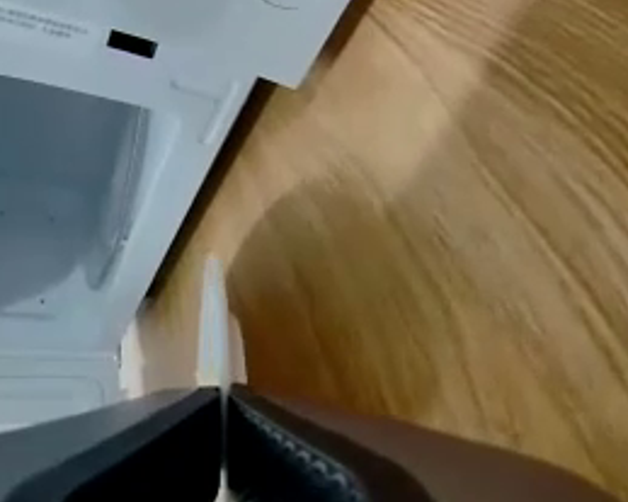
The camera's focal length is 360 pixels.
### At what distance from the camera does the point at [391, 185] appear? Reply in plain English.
The point at [391, 185] lies at roughly 0.138 m from the camera.

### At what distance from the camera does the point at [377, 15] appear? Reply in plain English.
The point at [377, 15] lies at roughly 0.142 m from the camera.

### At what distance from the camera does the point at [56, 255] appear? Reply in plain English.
The point at [56, 255] lies at roughly 0.355 m from the camera.

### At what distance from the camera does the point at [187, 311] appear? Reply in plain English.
The point at [187, 311] lies at roughly 0.261 m from the camera.

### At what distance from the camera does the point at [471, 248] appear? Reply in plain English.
The point at [471, 248] lies at roughly 0.114 m from the camera.

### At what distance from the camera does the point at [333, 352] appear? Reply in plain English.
The point at [333, 352] lies at roughly 0.154 m from the camera.

